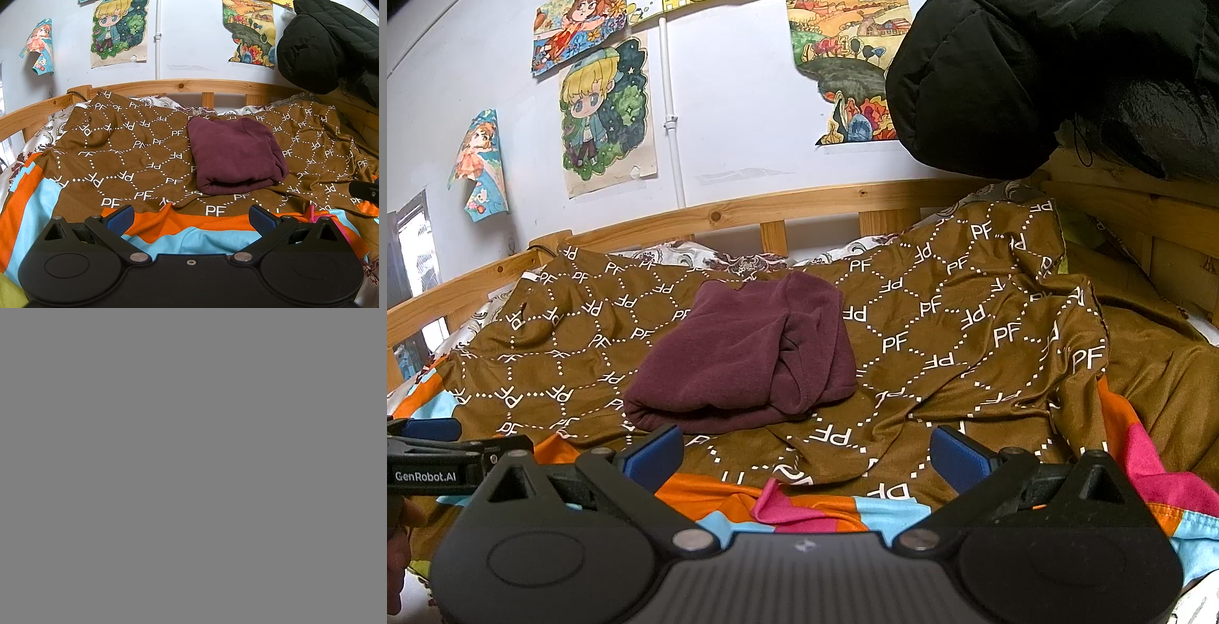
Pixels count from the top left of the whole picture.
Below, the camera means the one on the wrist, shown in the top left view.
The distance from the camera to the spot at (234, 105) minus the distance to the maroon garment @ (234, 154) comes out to 34.6 centimetres.
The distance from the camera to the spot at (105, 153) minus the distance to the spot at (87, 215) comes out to 12.4 centimetres.
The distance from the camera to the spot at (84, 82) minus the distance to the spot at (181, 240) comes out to 41.5 centimetres.
